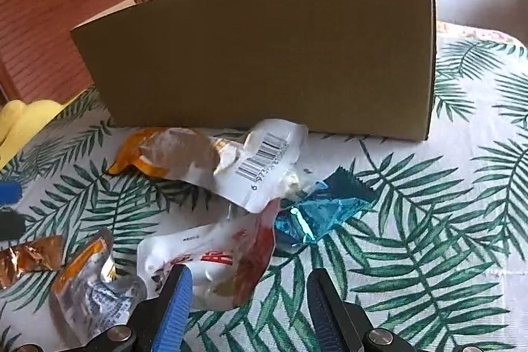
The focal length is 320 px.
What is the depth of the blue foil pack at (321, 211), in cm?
17.1
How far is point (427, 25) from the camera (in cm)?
14.3
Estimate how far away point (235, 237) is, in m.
0.17
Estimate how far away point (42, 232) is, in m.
0.23
